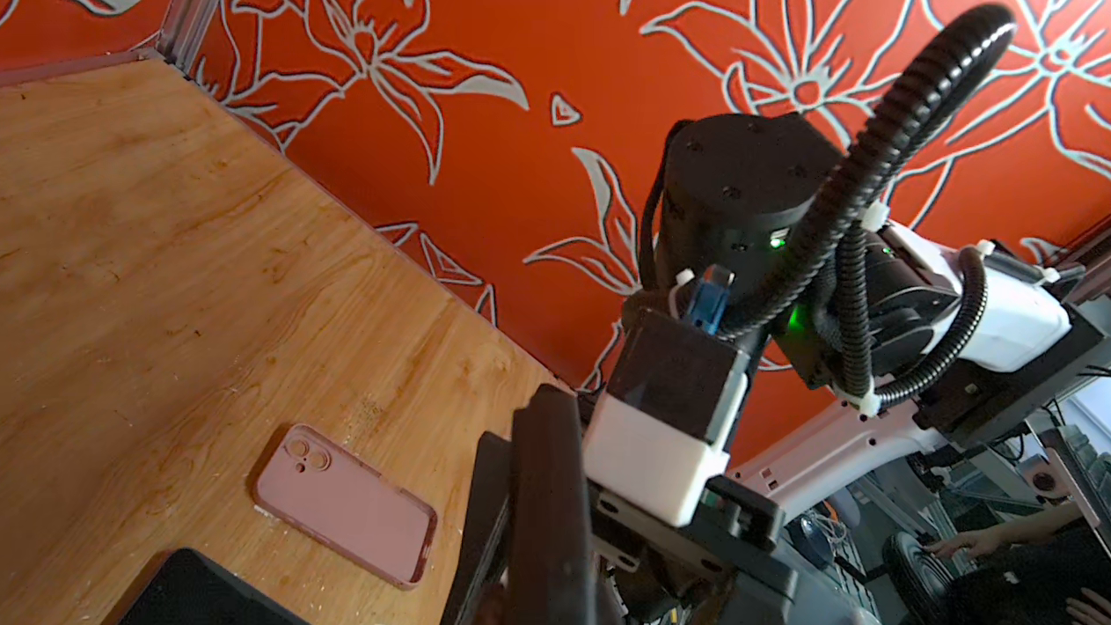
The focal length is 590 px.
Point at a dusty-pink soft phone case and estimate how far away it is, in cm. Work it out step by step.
Location: (321, 489)
Edges: (271, 458), (429, 552)
Size in the image = √((429 − 271)² + (552 − 458)²) = 184 px
True size ≈ 15.0 cm
Distance from the camera = focal length × true size / size in the image = 590 × 15.0 / 184 = 48.1 cm
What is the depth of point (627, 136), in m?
0.734
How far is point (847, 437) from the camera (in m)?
0.526
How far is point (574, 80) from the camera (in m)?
0.719
